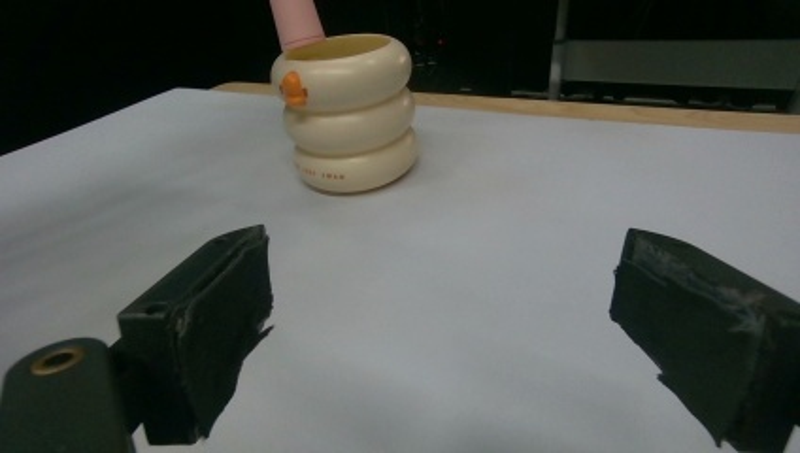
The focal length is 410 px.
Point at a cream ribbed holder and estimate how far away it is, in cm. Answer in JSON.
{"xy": [340, 76], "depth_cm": 26.3}
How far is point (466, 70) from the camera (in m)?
1.796
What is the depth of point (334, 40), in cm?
32.5
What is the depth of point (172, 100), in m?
0.583
